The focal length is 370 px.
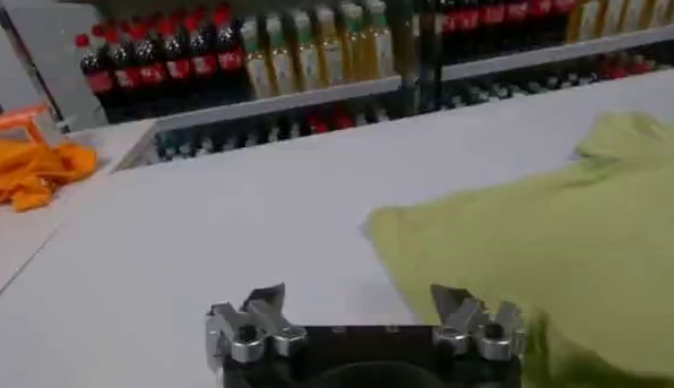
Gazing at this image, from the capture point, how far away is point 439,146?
1.705 ft

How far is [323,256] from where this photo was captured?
0.354 meters

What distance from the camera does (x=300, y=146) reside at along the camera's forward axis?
1.907 ft

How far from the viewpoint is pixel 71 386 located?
267 millimetres

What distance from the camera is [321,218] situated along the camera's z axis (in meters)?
0.406

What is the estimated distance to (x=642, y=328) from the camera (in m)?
0.244

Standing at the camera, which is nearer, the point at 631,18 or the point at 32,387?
the point at 32,387

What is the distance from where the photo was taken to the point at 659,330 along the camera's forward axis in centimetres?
24.2

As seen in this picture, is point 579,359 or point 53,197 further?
point 53,197

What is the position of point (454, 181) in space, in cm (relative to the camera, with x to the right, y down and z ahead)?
(13.7, -1.4, 43.7)

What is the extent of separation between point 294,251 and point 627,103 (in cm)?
55.5

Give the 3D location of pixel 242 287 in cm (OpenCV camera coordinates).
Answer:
(-8.4, 8.4, 33.0)

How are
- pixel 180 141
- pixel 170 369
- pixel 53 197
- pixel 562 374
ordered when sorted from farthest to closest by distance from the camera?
pixel 180 141, pixel 53 197, pixel 170 369, pixel 562 374

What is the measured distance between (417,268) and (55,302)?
0.337m

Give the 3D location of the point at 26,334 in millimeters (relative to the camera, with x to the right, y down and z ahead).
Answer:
(-267, 121, 317)

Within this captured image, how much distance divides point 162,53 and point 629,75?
1.415m

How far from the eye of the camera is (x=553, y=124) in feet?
1.743

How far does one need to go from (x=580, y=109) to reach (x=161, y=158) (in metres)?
1.113

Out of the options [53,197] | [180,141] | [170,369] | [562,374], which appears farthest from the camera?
[180,141]

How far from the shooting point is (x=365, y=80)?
42.41 inches

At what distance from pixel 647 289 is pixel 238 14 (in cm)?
124.0

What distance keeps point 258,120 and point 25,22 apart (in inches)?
31.03

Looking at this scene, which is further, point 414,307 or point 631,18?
point 631,18
